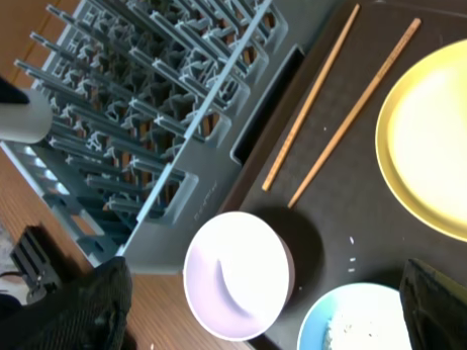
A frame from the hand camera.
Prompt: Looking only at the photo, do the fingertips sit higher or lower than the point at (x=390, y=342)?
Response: higher

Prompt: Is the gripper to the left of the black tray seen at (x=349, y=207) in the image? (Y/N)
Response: Y

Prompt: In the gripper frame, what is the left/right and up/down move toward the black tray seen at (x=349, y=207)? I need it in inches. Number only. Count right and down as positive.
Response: 3.4, 4.0

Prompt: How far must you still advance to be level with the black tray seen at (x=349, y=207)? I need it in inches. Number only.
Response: 8.3

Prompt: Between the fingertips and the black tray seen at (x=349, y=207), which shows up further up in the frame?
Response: the black tray seen at (x=349, y=207)

